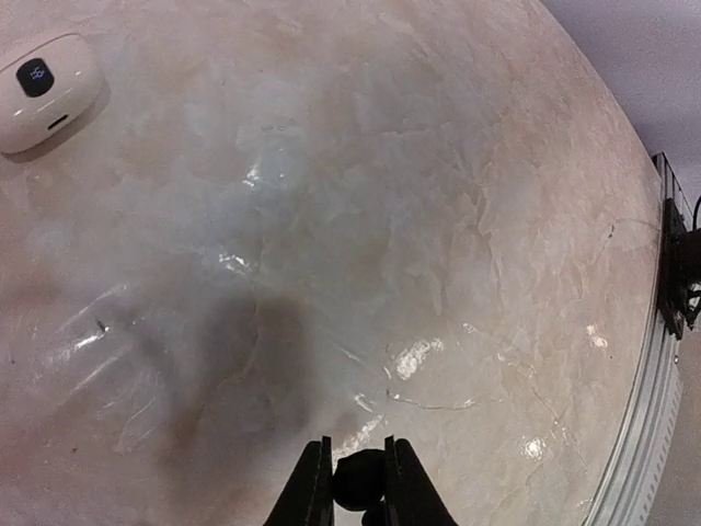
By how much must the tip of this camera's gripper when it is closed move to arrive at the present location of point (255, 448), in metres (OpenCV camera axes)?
(-0.036, 0.016, 0.031)

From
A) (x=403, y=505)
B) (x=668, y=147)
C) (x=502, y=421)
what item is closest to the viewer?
(x=403, y=505)

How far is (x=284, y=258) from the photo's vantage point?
5.84 inches

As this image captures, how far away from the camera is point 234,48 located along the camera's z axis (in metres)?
0.16

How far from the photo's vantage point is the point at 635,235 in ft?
1.03

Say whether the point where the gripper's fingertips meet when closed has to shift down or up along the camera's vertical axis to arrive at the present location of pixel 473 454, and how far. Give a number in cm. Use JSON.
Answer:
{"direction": "down", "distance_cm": 4.2}

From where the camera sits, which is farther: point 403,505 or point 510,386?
point 510,386

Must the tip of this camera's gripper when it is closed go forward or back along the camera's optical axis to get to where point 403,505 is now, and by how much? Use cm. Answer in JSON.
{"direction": "back", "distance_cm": 3.0}

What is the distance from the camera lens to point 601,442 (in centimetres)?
21.9

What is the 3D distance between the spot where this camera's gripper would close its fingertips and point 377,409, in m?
0.06

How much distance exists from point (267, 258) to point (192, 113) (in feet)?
0.23

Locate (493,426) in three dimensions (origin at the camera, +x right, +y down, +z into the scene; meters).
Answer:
(0.072, 0.083, 0.176)

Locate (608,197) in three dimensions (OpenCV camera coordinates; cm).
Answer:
(23.4, -6.0, 29.7)

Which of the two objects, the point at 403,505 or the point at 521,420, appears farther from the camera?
the point at 521,420

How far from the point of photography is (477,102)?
0.23m

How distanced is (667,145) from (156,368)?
689 mm

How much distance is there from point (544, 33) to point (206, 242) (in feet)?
1.37

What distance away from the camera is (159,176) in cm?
13.3

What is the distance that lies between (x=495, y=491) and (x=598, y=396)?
0.12 metres

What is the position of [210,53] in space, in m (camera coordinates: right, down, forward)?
(-0.066, -0.098, 0.154)

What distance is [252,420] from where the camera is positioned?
0.13m

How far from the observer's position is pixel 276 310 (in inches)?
5.59

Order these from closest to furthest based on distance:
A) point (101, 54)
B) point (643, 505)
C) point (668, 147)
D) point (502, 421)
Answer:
1. point (101, 54)
2. point (502, 421)
3. point (643, 505)
4. point (668, 147)

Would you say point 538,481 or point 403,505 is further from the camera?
point 538,481

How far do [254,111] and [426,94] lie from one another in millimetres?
107

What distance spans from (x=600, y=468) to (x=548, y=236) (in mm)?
176

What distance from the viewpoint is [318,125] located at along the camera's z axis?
0.558 ft
